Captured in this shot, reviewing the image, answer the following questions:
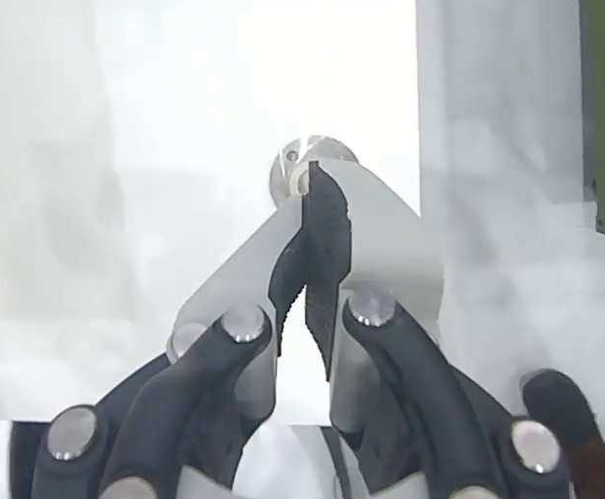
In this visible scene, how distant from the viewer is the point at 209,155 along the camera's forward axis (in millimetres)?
285

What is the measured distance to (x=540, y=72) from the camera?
0.800m

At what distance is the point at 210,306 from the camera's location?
0.307ft

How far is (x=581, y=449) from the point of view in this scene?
871 millimetres

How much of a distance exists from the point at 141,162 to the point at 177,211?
38 millimetres

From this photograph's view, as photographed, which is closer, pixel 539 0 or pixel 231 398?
pixel 231 398

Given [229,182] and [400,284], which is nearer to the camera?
[400,284]

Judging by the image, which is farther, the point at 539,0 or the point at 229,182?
the point at 539,0

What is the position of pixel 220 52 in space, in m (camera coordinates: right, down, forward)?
(-0.051, -0.118, 0.271)

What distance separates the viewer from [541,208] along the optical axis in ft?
2.800

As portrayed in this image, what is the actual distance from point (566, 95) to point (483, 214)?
10.48 inches

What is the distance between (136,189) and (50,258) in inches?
3.05

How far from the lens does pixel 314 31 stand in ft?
0.861

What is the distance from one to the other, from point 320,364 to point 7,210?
22.8 centimetres

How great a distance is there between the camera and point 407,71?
0.261 metres

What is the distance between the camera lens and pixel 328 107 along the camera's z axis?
27.1 centimetres

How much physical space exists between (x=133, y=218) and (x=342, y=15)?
18.0 cm

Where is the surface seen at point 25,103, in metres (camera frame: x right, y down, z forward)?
(-0.179, -0.093, 0.291)

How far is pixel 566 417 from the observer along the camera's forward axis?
34.99 inches

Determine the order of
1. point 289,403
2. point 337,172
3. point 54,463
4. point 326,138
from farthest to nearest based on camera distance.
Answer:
point 289,403, point 326,138, point 337,172, point 54,463

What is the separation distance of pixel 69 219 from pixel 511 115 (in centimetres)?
77.4

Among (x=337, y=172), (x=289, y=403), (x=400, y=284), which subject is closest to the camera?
(x=400, y=284)

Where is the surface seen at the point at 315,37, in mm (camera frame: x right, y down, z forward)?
(5, -124, 263)
